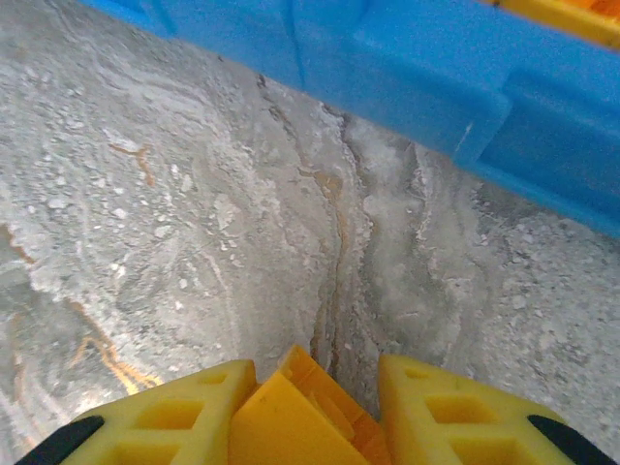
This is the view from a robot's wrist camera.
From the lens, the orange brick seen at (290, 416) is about 7.2 cm away.
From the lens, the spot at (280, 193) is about 11.9 cm away.
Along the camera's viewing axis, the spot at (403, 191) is 11.6 cm out.
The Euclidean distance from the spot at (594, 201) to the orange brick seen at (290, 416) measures 7.8 cm.
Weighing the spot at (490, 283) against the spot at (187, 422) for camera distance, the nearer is the spot at (187, 422).
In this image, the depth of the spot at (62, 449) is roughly 5.5 cm.
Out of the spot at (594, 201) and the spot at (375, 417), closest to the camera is the spot at (594, 201).
